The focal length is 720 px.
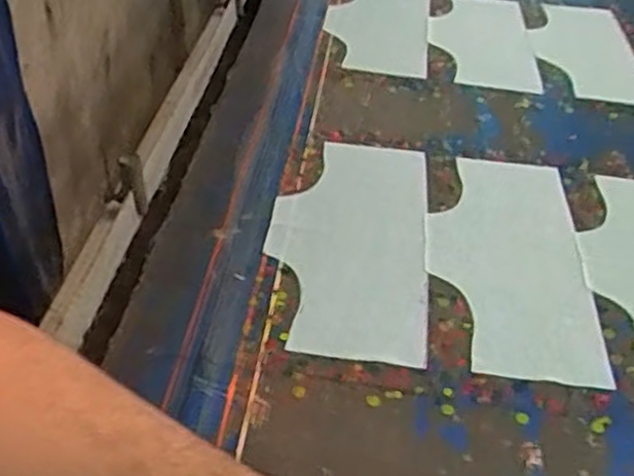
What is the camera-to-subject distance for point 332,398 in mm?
555

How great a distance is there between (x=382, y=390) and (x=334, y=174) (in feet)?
0.939

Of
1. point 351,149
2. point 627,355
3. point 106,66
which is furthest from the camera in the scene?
point 106,66

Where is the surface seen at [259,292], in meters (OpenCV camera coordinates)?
(-0.050, 0.047, 0.634)

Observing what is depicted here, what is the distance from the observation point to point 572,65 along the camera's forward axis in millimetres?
1076

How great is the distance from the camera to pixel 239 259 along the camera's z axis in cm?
66.5

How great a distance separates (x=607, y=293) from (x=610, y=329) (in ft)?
0.164

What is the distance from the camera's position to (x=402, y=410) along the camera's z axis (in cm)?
55.2

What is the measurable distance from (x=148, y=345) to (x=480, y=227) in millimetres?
344

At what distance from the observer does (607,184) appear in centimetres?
82.4

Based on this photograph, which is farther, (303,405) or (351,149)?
(351,149)

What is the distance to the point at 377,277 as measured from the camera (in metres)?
0.660

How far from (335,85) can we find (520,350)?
0.463 m

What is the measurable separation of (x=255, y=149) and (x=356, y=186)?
0.139 m

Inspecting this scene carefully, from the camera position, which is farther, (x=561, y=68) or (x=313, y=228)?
(x=561, y=68)

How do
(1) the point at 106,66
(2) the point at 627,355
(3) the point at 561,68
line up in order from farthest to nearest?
(1) the point at 106,66
(3) the point at 561,68
(2) the point at 627,355

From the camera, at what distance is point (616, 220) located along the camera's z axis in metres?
0.766

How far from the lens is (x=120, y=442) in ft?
1.251

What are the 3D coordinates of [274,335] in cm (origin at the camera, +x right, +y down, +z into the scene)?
(-3.4, 8.0, 59.6)

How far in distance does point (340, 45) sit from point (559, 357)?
23.57 inches

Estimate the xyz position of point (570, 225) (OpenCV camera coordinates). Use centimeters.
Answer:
(26.3, -1.3, 74.3)

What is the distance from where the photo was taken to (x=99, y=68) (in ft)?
5.781

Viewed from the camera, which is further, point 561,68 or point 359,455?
point 561,68
